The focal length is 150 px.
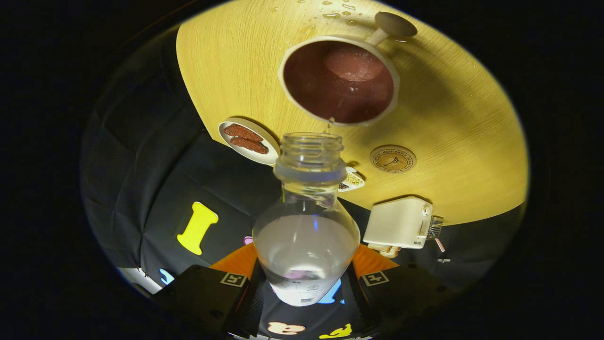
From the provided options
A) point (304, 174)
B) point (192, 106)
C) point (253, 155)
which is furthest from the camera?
point (192, 106)

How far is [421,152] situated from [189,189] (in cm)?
89.7

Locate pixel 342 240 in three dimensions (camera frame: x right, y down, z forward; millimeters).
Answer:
(22, 43, 82)

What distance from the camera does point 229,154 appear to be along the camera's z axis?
2.285 feet

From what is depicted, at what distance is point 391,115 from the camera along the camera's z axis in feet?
0.589

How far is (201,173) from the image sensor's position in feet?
2.139

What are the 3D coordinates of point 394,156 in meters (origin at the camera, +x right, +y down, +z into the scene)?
(0.166, -0.043, 0.253)

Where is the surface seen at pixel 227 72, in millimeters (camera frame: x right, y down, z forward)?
(-141, -216, 190)

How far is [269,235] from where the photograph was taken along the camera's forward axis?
0.279 feet

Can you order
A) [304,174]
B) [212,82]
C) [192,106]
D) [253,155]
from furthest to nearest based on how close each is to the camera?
[192,106] > [253,155] > [212,82] > [304,174]

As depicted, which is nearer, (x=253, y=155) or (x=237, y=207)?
(x=253, y=155)

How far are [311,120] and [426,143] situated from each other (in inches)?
8.26

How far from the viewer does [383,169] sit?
0.306m

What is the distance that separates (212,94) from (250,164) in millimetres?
453

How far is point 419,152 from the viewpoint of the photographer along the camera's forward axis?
217mm

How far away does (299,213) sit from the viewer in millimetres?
84

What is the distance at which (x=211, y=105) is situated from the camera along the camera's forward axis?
0.308m

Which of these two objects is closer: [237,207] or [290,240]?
[290,240]

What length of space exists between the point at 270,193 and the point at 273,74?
546 millimetres

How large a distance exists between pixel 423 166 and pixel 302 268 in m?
0.304

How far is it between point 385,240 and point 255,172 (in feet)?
1.959

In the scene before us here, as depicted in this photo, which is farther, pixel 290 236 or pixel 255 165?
pixel 255 165

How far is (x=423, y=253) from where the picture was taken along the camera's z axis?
1.945 feet
